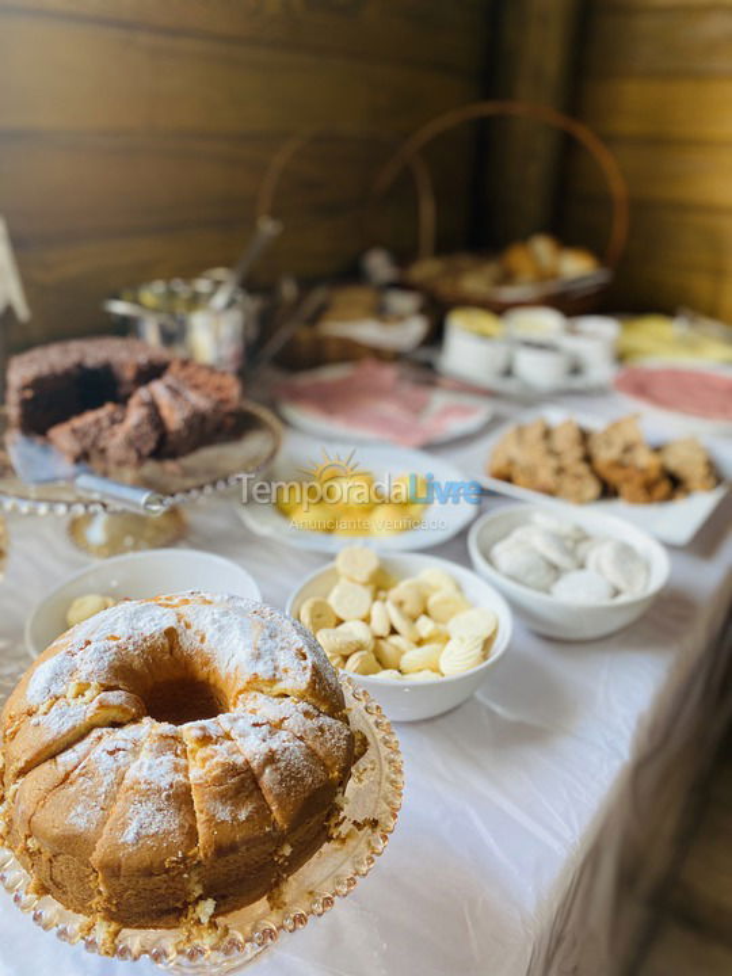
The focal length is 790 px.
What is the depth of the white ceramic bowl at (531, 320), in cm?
166.8
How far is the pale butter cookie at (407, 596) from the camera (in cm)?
75.3
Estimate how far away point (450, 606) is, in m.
0.748
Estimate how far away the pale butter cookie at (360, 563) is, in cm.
78.3
